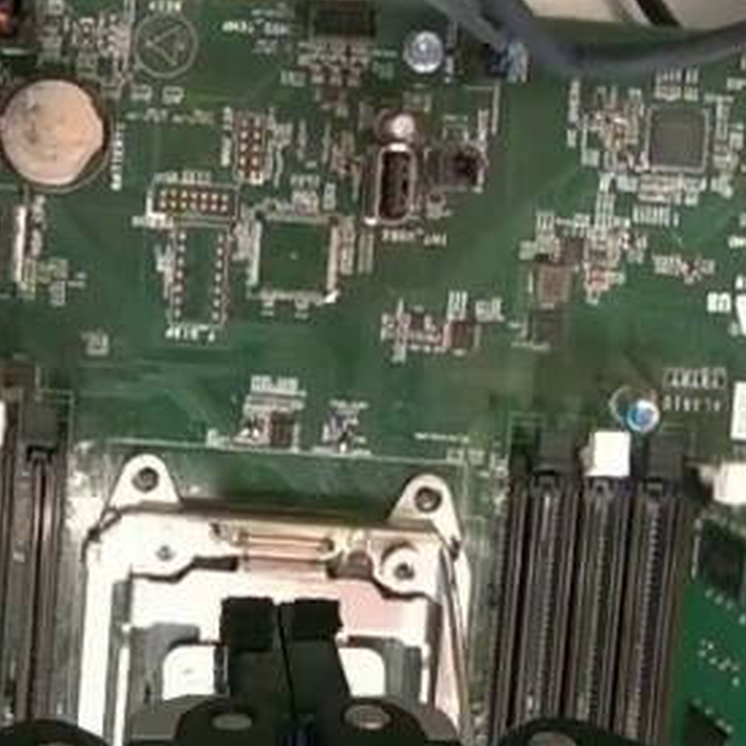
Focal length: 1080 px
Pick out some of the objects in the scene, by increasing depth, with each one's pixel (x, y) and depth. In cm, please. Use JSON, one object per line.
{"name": "black memory slot", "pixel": [598, 566], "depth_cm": 21.0}
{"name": "black memory slot", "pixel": [647, 679], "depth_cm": 21.1}
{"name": "black memory slot", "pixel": [41, 541], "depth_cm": 21.1}
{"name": "black memory slot", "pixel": [506, 701], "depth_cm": 21.2}

